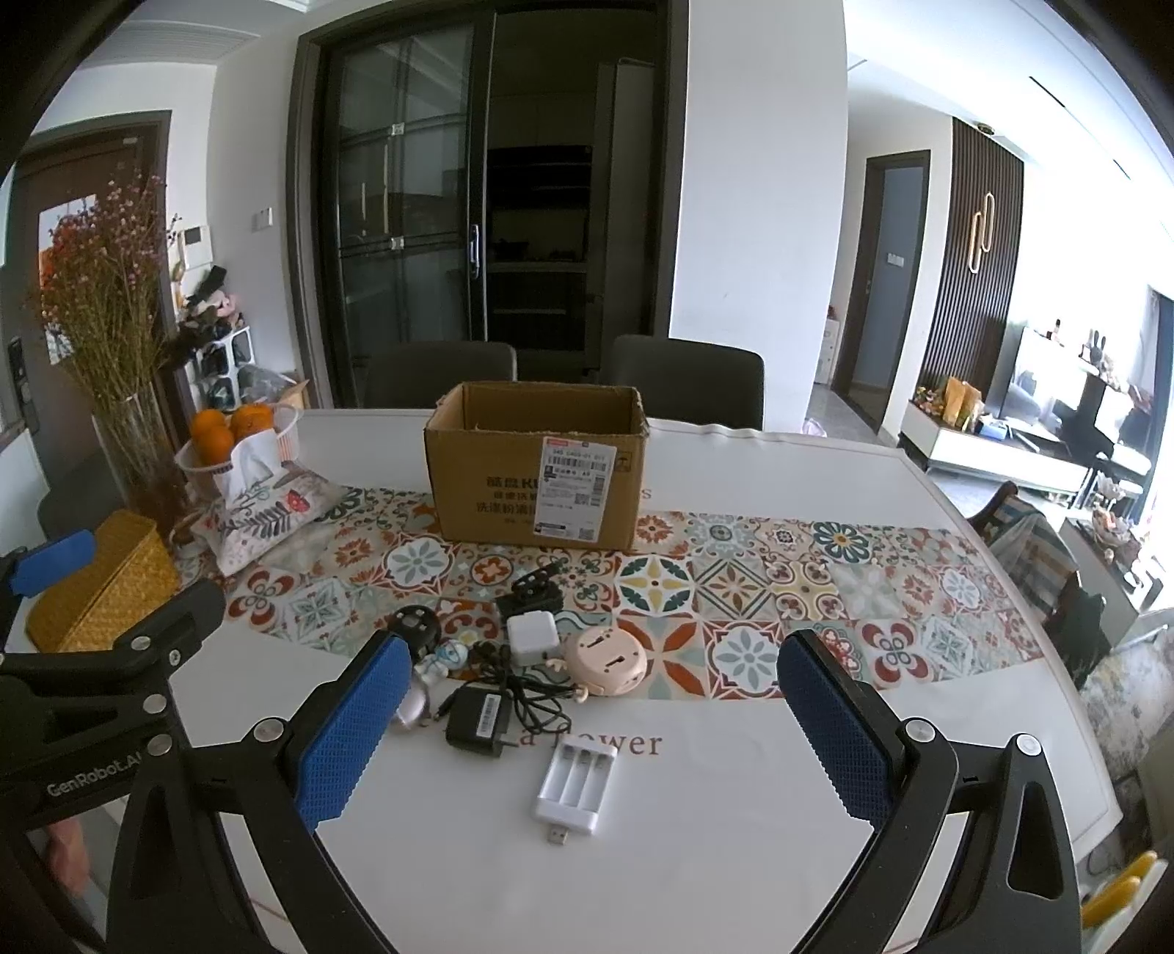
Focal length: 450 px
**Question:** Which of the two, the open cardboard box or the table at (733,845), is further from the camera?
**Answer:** the open cardboard box

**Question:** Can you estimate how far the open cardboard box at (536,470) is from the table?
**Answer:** roughly 15.6 in

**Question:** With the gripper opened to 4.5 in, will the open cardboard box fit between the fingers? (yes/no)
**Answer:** no

